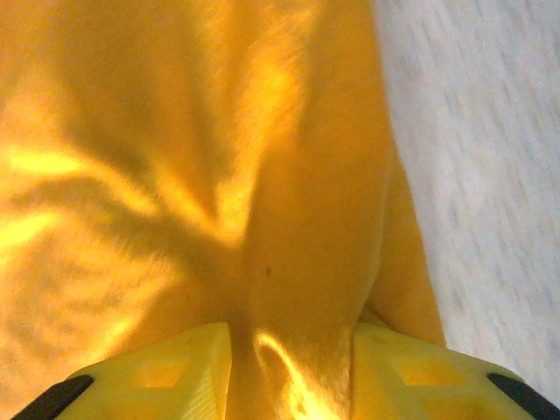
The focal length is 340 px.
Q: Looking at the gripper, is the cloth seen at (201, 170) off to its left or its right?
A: left
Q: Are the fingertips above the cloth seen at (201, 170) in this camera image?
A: no
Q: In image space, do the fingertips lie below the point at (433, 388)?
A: no
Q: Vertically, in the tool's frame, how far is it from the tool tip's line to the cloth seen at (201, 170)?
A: up by 4.2cm
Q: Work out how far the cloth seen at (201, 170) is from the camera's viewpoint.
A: 9.1cm
